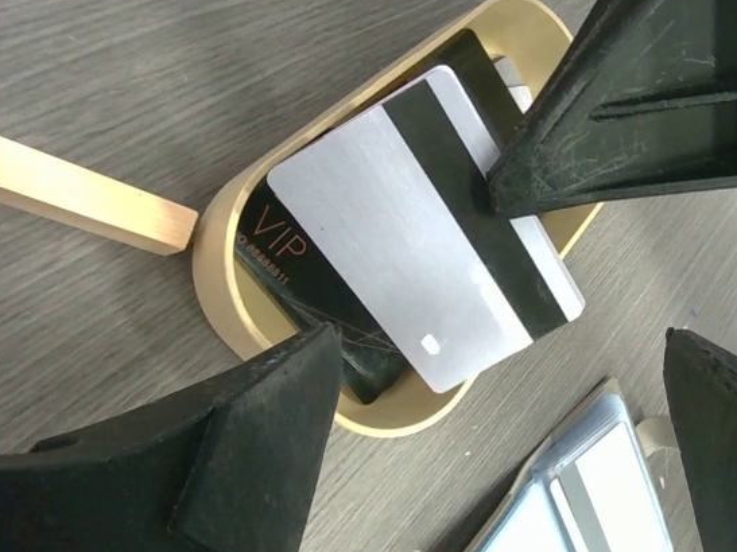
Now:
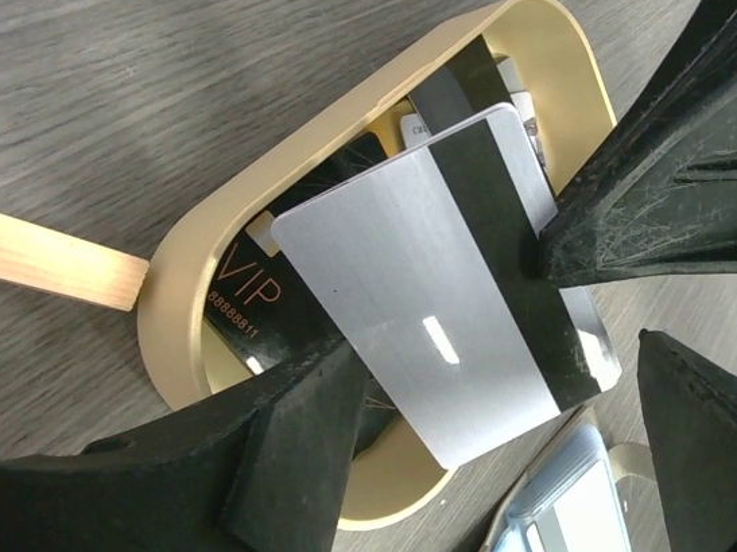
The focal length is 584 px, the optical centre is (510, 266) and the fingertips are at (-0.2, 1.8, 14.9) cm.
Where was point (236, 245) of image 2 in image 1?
[267, 206]
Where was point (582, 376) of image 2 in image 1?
[547, 306]
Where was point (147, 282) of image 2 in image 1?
[197, 231]
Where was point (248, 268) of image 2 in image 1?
[278, 226]
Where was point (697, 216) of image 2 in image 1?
[621, 148]
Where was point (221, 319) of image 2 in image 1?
[258, 267]
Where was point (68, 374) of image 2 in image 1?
[142, 309]
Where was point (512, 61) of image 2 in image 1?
[509, 59]
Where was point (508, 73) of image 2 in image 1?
[505, 70]
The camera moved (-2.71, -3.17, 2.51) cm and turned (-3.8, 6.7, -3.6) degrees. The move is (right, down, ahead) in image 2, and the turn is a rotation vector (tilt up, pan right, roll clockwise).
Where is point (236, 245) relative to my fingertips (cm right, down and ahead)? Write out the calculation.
Same point in image 1: (267, 206)
Lens distortion: small
Without the rotation = (267, 206) rotated by (3.8, -6.7, 3.6) degrees = (185, 143)
Disparity in y = 143 − 245 = -102 px
Pixels from centre = 143 − 266 = -123 px
Depth = (focal length × move down − pixels from centre × move ahead) / disparity = (584 × (-3.17) − (-123) × 2.51) / (-102) = (-1851.28 − (-308.73)) / (-102) = -1542.55 / (-102) = 15.1 cm
Right of the camera = (x − centre x) × depth / focal length = (236 − 510) × 15.1 / 584 = -7.1 cm
Down from the camera = (y − centre y) × depth / focal length = (245 − 266) × 15.1 / 584 = -0.5 cm
From the fingertips = (right, down, depth) − fingertips = (-7.1, -0.5, 15.1) − (-0.2, 1.8, 14.9) = (-6.9, -2.3, 0.2) cm
Is that point where the fingertips would close? no
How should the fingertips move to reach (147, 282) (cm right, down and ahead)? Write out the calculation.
Same point in image 1: (197, 231)
Lens distortion: small
Without the rotation = (197, 231) rotated by (3.8, -6.7, 3.6) degrees = (104, 164)
Disparity in y = 164 − 282 = -118 px
Pixels from centre = 164 − 266 = -102 px
Depth = (focal length × move down − pixels from centre × move ahead) / disparity = (584 × (-3.17) − (-102) × 2.51) / (-118) = (-1851.28 − (-256.02)) / (-118) = -1595.26 / (-118) = 13.5 cm
Right of the camera = (x − centre x) × depth / focal length = (147 − 510) × 13.5 / 584 = -8.4 cm
Down from the camera = (y − centre y) × depth / focal length = (282 − 266) × 13.5 / 584 = 0.4 cm
From the fingertips = (right, down, depth) − fingertips = (-8.4, 0.4, 13.5) − (-0.2, 1.8, 14.9) = (-8.2, -1.4, -1.4) cm
Is that point where the fingertips would close? no
